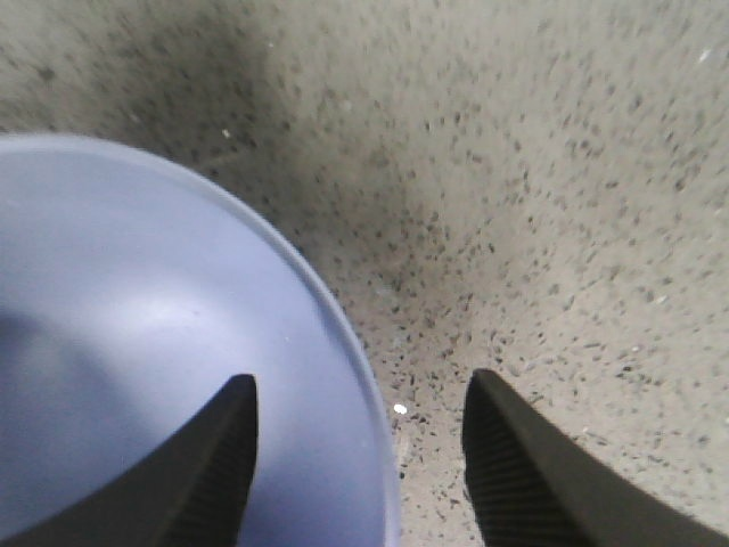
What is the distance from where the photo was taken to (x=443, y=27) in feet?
0.599

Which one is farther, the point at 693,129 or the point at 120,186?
the point at 693,129

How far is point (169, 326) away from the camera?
6.94 inches

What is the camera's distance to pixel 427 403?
177mm

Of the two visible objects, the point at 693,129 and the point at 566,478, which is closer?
the point at 566,478

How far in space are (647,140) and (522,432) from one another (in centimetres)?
12.4

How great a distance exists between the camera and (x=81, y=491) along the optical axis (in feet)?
0.562

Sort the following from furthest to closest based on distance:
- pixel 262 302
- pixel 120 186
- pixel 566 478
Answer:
pixel 262 302 > pixel 120 186 > pixel 566 478

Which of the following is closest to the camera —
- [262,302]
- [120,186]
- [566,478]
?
[566,478]

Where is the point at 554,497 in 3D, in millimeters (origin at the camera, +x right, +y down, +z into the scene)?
(23, 30, 71)

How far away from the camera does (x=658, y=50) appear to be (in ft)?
0.575

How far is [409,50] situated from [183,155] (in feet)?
0.272

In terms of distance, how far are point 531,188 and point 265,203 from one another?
0.283 ft

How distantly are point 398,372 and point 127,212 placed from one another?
9.4 cm

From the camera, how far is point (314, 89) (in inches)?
7.31

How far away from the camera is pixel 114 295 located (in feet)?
0.548

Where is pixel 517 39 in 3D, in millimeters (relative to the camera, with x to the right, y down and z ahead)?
(48, -71, 180)

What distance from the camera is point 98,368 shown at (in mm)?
177

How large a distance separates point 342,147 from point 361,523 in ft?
0.368

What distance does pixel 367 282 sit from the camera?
0.181m

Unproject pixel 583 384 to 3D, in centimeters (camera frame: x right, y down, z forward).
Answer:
(6.6, 3.8, 17.2)

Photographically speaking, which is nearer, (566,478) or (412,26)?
(566,478)
